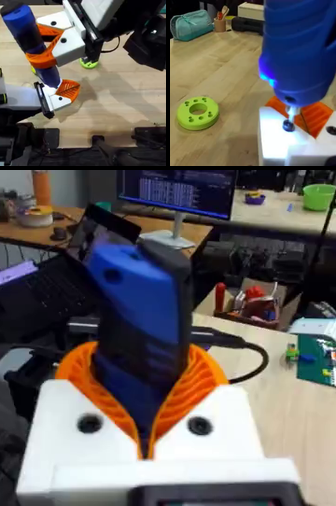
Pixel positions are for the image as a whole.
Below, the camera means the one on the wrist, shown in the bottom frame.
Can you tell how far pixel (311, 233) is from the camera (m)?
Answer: 2.000 m
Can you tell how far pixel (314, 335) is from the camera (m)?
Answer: 0.891 m
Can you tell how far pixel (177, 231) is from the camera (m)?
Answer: 1.598 m
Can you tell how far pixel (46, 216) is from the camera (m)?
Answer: 1.696 m
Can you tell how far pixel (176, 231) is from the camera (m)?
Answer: 1.602 m
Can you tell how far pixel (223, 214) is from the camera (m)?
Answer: 1.375 m
